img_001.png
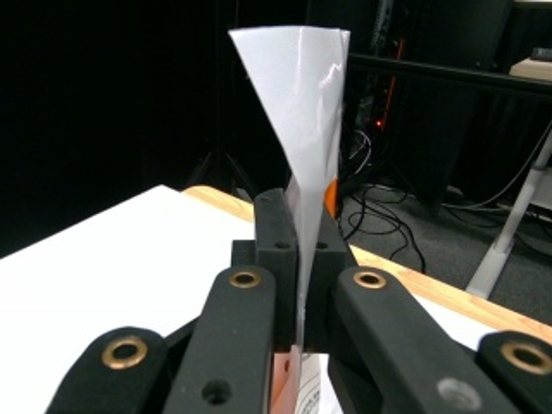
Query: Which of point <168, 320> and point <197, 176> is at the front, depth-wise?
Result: Point <168, 320>.
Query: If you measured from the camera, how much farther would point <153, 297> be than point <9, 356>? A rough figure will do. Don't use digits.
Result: Six centimetres.
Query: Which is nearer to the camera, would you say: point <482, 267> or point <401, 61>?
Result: Point <401, 61>.
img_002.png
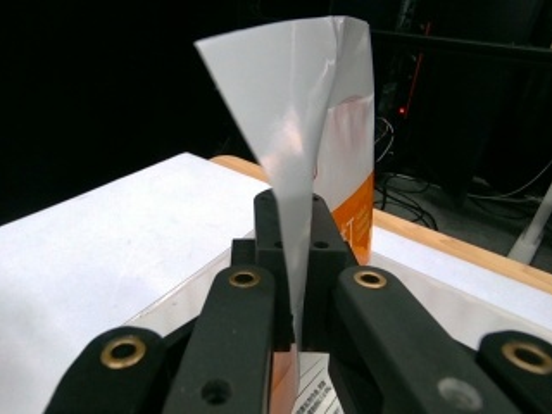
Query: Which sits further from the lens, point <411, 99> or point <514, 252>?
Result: Point <411, 99>.
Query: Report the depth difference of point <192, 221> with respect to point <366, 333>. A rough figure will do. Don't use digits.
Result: Thirty-two centimetres.
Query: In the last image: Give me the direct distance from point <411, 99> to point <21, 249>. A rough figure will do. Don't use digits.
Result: One hundred eighty centimetres.
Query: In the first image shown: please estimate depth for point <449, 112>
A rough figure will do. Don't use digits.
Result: One hundred forty-two centimetres.
